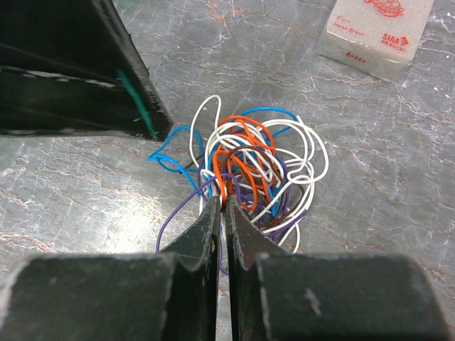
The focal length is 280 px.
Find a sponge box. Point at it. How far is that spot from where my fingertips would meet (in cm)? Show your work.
Where the fingertips would meet: at (222, 205), depth: about 14.9 cm
Sponge box: at (373, 35), depth: about 20.6 cm
Forward = object depth - fingertip depth = 20.6 - 14.9 = 5.7 cm
Right of the fingertips: about 11.3 cm
Down from the fingertips: about -11.9 cm
Total distance = sqrt(forward^2 + right^2 + down^2) = sqrt(5.7^2 + 11.3^2 + (-11.9)^2) = 17.4 cm
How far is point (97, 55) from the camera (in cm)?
9.6
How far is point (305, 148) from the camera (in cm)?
21.7
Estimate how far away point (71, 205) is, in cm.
21.0
